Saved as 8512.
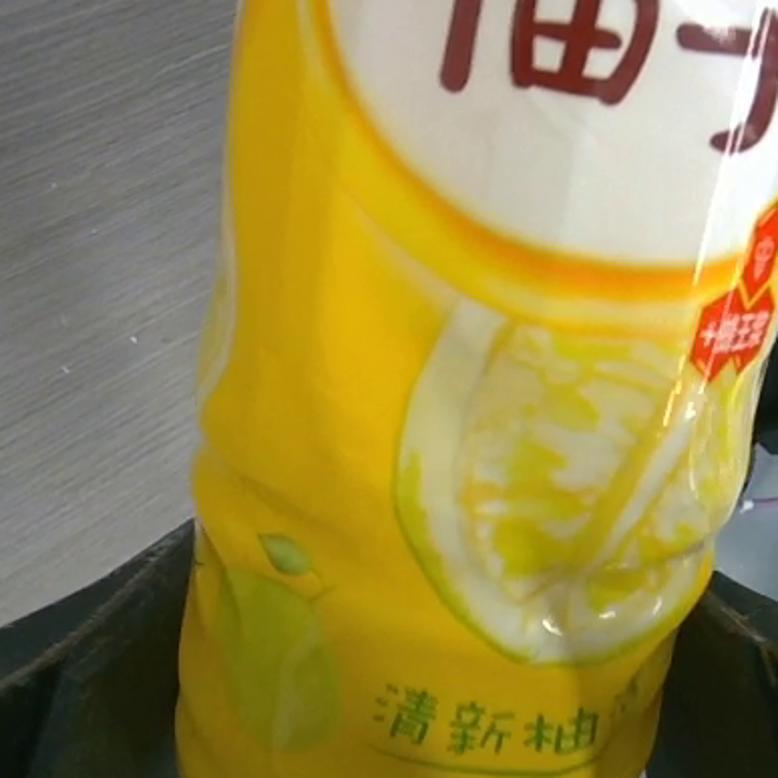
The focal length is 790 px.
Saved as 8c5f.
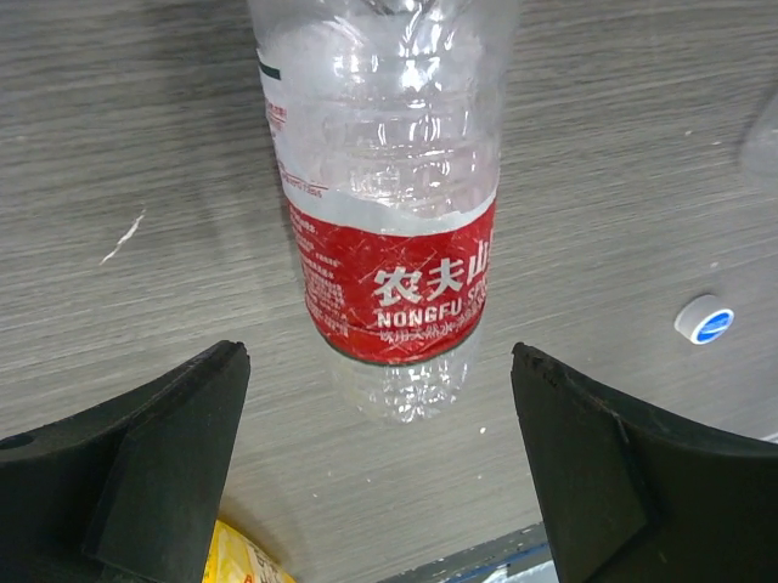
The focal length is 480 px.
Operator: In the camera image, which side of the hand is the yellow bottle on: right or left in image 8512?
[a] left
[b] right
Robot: [b] right
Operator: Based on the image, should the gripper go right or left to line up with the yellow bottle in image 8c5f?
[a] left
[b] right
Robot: [a] left
